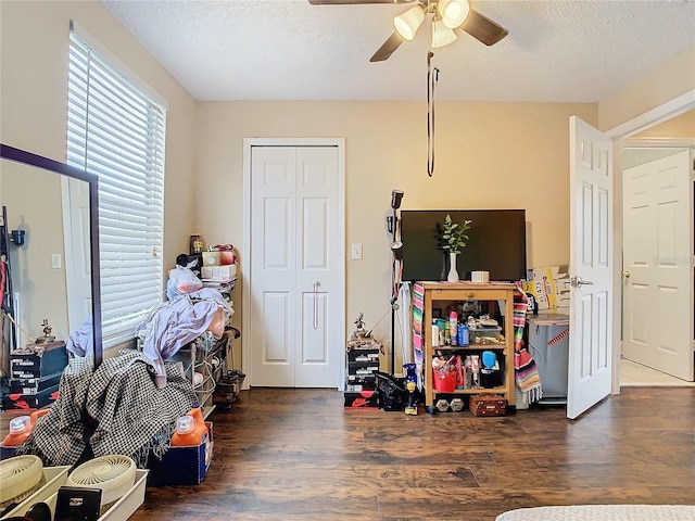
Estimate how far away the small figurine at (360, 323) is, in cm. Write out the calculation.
Edges: (360, 312), (360, 337)
True size ≈ 20.7 cm
Apparent size = 337 - 312 = 25 px
Focal length ≈ 400 px
Depth = focal length × true size / apparent size = 400 × 20.7 / 25 = 331.2 cm
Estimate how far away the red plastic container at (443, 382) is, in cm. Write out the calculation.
Edges: (432, 381), (456, 381)
True size ≈ 17.3 cm
Apparent size = 456 - 432 = 24 px
Depth = focal length × true size / apparent size = 400 × 17.3 / 24 = 288.3 cm
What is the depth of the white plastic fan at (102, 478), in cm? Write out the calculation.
Edges: (66, 485), (137, 468)
True size ≈ 30.5 cm
Apparent size = √((137 - 66)² + (485 - 468)²) = 73 px
Depth = focal length × true size / apparent size = 400 × 30.5 / 73 = 167.1 cm
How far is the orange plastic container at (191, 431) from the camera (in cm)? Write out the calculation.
Edges: (192, 408), (192, 446)
True size ≈ 18.9 cm
Apparent size = 446 - 408 = 38 px
Depth = focal length × true size / apparent size = 400 × 18.9 / 38 = 198.9 cm
